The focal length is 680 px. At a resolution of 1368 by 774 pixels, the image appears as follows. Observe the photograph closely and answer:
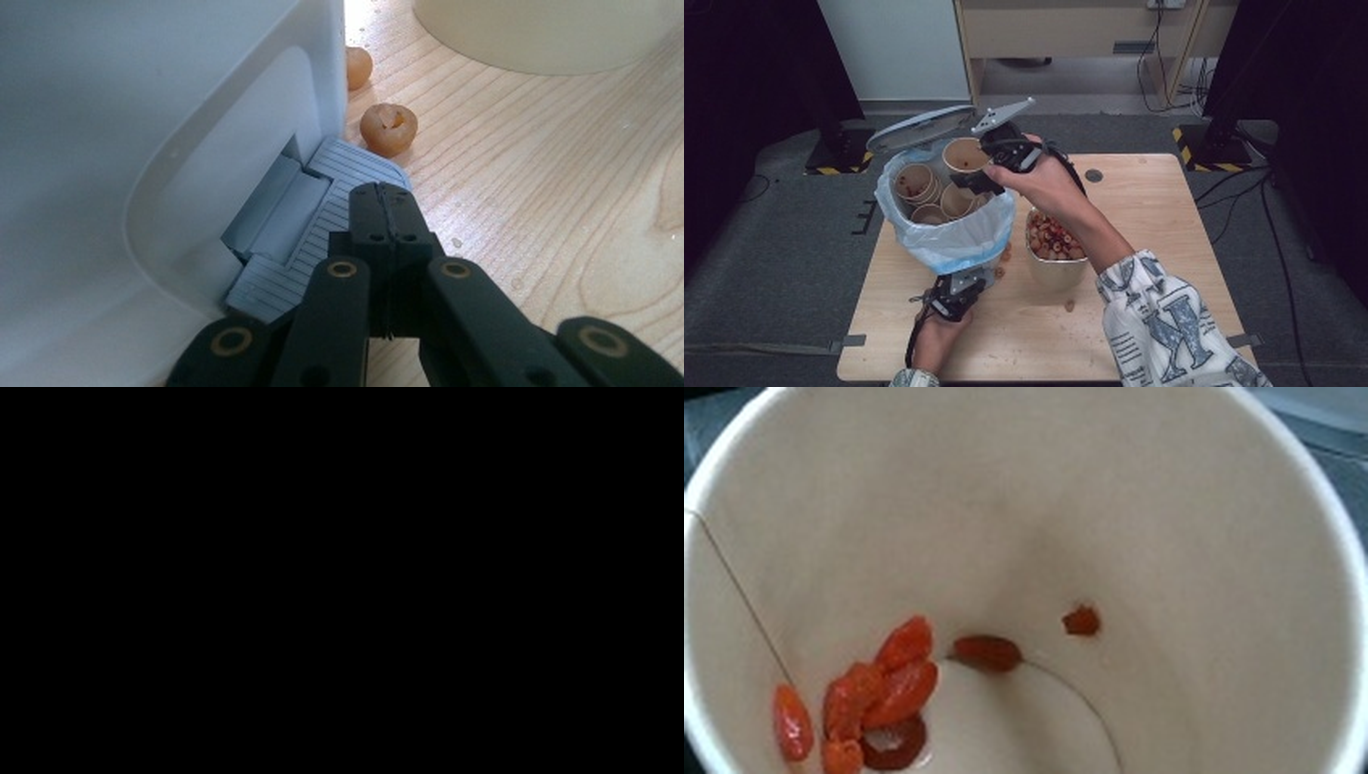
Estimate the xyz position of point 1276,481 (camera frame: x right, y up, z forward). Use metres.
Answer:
(0.029, 0.012, 0.085)

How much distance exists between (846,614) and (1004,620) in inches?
1.85

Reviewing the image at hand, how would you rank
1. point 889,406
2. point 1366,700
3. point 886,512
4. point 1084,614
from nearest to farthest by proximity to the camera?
point 1366,700 < point 889,406 < point 886,512 < point 1084,614

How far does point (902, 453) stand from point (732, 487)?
0.110ft

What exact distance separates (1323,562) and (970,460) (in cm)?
5.7

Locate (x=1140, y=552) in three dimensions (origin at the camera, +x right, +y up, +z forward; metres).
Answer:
(0.018, 0.005, 0.116)

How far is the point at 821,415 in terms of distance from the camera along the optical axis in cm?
8.7

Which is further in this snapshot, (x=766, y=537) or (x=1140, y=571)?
(x=1140, y=571)

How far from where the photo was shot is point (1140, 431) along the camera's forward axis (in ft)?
0.319

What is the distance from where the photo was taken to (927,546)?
5.21 inches

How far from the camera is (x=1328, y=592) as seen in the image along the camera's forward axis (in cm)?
7.8

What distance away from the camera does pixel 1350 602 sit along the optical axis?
0.076m

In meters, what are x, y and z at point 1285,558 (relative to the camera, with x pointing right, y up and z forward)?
(0.030, 0.003, 0.085)

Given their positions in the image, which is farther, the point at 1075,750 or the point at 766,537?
the point at 1075,750

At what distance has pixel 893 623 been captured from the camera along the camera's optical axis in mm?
147

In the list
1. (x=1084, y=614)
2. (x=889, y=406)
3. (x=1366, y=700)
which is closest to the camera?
(x=1366, y=700)

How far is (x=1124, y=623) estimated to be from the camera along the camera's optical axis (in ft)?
0.441

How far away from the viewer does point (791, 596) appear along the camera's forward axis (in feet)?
0.320

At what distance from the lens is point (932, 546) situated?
13.3 centimetres

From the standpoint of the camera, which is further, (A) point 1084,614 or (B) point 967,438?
(A) point 1084,614

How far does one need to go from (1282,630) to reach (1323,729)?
0.016 meters
